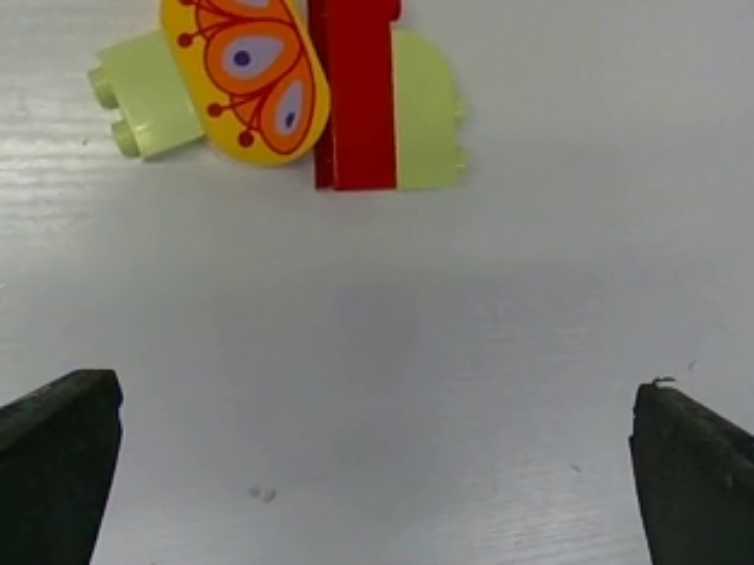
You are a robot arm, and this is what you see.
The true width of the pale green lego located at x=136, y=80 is 19 mm.
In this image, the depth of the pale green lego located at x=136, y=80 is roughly 263 mm.
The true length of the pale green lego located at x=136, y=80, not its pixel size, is 31 mm.
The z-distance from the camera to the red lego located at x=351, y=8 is 277 mm.
